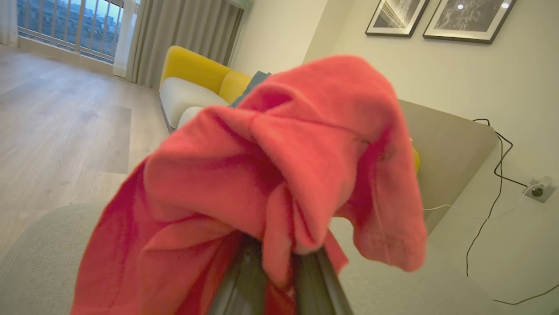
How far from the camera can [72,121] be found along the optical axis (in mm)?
1328

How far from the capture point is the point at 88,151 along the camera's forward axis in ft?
3.66

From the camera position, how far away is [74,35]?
8.738 feet

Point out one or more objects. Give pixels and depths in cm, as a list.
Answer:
- yellow sofa [196, 75]: 260.0 cm
- grey seat [39, 249]: 26.5 cm

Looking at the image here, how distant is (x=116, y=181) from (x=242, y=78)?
1.61 metres

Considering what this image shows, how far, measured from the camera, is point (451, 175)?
103.2 centimetres

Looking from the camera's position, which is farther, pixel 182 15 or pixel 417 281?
pixel 182 15

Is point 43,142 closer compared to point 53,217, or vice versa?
point 53,217

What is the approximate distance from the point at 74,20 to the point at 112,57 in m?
0.56

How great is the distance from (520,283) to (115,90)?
3389 mm

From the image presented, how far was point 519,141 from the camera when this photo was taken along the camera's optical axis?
3.371ft

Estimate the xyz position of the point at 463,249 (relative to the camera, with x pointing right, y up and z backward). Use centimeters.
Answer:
(94.6, -47.2, -108.6)

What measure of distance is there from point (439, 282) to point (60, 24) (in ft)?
13.74

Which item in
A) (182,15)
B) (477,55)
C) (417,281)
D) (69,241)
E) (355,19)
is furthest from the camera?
(182,15)

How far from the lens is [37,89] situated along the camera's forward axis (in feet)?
5.06

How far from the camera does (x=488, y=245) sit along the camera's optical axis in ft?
3.36

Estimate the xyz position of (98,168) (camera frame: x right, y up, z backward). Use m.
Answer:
(-0.868, -0.052, -1.027)

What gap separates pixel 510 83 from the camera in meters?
1.14
